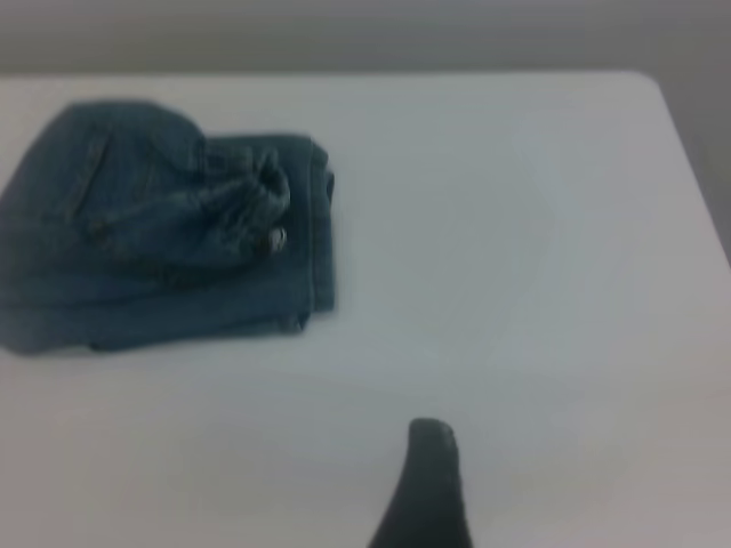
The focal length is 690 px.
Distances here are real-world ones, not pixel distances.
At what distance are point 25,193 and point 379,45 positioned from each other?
0.420 metres

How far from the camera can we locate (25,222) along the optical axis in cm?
56.6

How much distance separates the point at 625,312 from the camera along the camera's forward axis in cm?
55.2

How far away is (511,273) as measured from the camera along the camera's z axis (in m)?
0.580

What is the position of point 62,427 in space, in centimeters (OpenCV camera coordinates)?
(-21.3, 10.6, 50.3)

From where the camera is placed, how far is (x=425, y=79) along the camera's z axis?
2.452 feet

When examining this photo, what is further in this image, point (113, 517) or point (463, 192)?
point (463, 192)

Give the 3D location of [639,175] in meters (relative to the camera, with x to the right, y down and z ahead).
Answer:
(0.259, -0.097, 0.650)

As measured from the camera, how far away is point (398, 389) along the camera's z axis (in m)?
0.514

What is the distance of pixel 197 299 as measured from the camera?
0.535 m

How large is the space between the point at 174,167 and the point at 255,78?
225 millimetres

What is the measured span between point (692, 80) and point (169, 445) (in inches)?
27.45

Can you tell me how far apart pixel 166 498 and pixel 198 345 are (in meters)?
0.122

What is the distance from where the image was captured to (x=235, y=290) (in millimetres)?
539

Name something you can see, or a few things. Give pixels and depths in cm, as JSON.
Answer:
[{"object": "pants", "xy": [159, 227], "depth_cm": 50.9}, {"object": "waistband", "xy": [247, 199], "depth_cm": 52.7}]

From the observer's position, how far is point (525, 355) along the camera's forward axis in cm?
53.0

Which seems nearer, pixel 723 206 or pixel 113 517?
pixel 113 517
